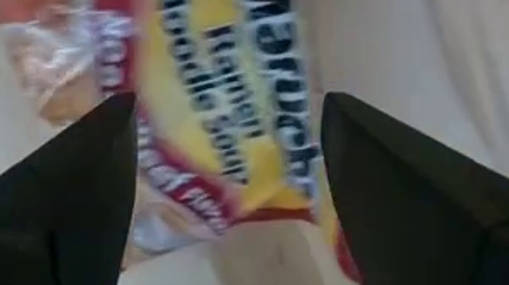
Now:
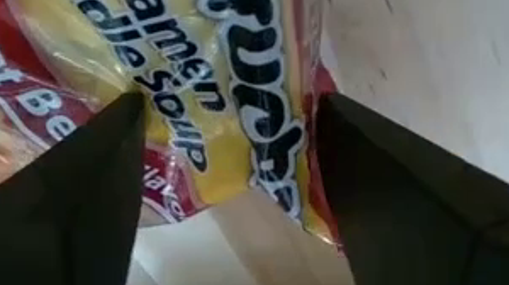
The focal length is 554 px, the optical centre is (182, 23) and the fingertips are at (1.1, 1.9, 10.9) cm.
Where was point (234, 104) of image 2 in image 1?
[273, 129]
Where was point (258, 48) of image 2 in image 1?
[292, 91]
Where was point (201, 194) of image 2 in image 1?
[242, 202]
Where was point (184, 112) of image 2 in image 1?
[233, 144]
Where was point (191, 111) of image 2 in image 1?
[238, 142]
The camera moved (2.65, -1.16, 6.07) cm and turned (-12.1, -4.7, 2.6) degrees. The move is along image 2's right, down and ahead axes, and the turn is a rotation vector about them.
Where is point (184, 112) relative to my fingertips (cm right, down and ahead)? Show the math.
Match in image 1: (233, 144)
Lens distortion: small
With the camera's turn undone = (233, 144) rotated by (12.1, 4.7, -2.6) degrees = (280, 22)
Disparity in x = 280 − 184 = 96 px
Pixels from centre = 280 − 182 = 98 px
Depth = (focal length × move right − pixels from centre × move ahead) / disparity = (554 × 2.65 − 98 × 6.07) / 96 = (1468.1 − 594.86) / 96 = 873.24 / 96 = 9.1 cm
Right of the camera = (x − centre x) × depth / focal length = (184 − 182) × 9.1 / 554 = 0.0 cm
Down from the camera = (y − centre y) × depth / focal length = (112 − 23) × 9.1 / 554 = 1.5 cm
Offset = (right, down, depth) − fingertips = (0.0, 1.5, 9.1) − (1.1, 1.9, 10.9) = (-1.1, -0.4, -1.8) cm
If I closed now, would that point be between the fingertips? yes
